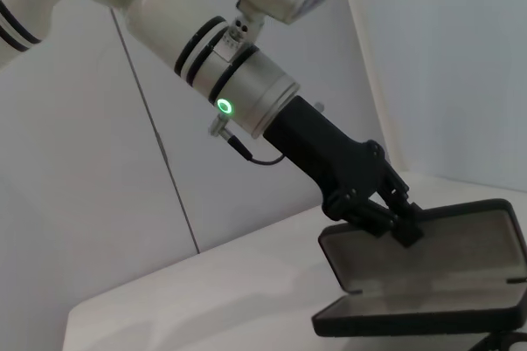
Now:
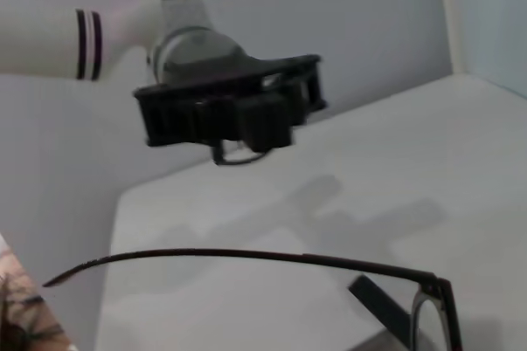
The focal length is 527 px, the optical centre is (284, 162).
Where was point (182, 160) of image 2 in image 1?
[136, 268]
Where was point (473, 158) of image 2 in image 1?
hidden
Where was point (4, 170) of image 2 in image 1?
out of view
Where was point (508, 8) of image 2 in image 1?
[432, 102]
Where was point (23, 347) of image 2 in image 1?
out of view
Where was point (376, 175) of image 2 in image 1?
hidden
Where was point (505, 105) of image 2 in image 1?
[445, 188]
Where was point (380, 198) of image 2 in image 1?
hidden
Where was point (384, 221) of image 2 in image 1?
hidden
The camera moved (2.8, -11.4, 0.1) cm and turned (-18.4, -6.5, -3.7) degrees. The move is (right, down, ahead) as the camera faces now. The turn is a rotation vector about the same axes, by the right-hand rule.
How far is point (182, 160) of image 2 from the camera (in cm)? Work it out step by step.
Match in image 1: (136, 268)
Lens distortion: small
Without the rotation = (136, 268) rotated by (18.4, 6.5, 3.7) degrees = (199, 89)
Shift in y = 89 − 160 = -71 px
Pixels from centre = 89 − 162 = -73 px
Depth = (focal length × move down − pixels from centre × move ahead) ÷ shift = (527 × (-11.4) − (-73) × 0.1) ÷ (-71) = (-6007.8 − (-7.3)) ÷ (-71) = -6000.5 ÷ (-71) = 84.5 cm
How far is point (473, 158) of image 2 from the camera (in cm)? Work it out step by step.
Match in image 1: hidden, so can't triangulate
Estimated depth ≈ 65.2 cm
